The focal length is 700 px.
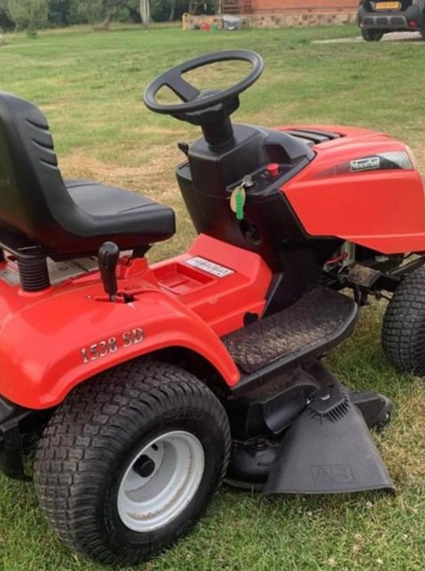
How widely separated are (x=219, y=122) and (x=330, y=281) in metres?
0.89

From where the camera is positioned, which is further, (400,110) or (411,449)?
(400,110)

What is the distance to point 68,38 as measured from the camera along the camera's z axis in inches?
1025

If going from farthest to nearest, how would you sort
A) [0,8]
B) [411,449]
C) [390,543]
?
[0,8] > [411,449] > [390,543]

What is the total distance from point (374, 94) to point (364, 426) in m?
7.37

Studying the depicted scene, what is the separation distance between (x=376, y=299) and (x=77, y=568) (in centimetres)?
183

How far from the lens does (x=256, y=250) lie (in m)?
2.64

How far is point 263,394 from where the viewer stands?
2.35 meters

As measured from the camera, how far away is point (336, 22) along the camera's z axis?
24304 millimetres

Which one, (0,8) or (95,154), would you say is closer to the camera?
(95,154)

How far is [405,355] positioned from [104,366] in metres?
1.49

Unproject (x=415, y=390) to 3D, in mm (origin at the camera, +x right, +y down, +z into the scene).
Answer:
(824, 427, 2853)

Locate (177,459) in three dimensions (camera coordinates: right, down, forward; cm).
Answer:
(-11, 53, 213)

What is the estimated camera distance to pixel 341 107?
27.0ft

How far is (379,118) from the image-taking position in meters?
7.73

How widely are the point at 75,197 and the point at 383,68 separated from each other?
30.8ft

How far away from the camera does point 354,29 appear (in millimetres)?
18654

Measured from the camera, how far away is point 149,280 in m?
2.18

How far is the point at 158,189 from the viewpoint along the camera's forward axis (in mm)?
5710

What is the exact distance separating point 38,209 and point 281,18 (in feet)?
87.1

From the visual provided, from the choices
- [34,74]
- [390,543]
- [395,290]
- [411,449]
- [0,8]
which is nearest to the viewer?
[390,543]

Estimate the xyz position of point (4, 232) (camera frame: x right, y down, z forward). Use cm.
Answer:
(-62, -16, 206)

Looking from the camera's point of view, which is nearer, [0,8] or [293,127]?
[293,127]
